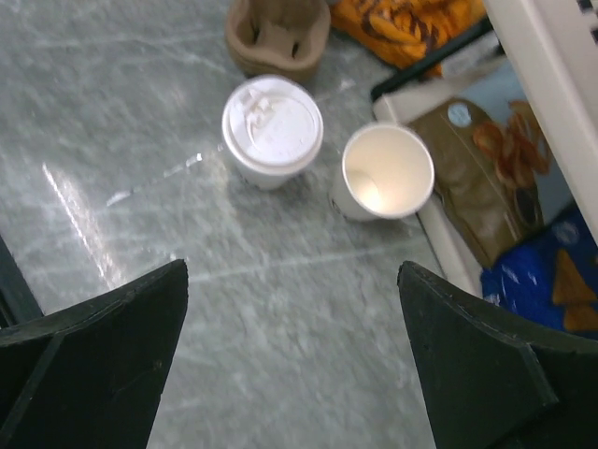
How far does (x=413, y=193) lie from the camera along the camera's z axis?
35.8cm

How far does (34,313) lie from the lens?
1.189 ft

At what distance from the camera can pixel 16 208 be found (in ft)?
1.227

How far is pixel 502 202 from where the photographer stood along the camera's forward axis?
1.328ft

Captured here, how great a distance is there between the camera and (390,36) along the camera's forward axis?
441mm

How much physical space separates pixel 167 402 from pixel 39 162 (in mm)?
285

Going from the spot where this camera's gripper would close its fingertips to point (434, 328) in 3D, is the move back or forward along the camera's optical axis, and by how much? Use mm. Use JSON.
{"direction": "back", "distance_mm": 42}

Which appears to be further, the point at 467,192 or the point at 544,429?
the point at 467,192

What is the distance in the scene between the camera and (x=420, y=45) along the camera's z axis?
1.463ft

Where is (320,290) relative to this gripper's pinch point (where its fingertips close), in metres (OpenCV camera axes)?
(0.021, 0.059, 0.269)

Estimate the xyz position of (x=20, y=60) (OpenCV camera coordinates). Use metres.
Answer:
(-0.312, -0.177, 0.397)

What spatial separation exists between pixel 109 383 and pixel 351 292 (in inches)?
13.86

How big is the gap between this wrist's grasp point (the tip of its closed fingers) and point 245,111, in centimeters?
20.0

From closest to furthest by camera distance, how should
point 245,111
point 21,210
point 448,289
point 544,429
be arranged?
1. point 544,429
2. point 448,289
3. point 245,111
4. point 21,210

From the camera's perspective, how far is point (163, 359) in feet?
0.403

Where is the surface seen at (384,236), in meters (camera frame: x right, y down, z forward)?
(0.094, 0.016, 0.442)

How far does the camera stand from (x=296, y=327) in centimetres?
40.7

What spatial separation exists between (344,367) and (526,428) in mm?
366

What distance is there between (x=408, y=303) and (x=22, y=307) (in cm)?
39.6

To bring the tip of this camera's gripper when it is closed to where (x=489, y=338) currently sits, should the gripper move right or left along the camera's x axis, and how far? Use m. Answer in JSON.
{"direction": "right", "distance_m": 0.043}

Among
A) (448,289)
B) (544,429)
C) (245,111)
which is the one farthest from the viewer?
(245,111)

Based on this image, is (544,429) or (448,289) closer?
(544,429)

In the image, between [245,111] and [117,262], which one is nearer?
[245,111]

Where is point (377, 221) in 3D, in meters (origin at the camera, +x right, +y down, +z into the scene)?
(0.086, -0.002, 0.444)

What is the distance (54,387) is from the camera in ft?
0.233

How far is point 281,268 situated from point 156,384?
29.7cm

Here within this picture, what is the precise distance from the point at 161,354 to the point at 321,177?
0.340 m
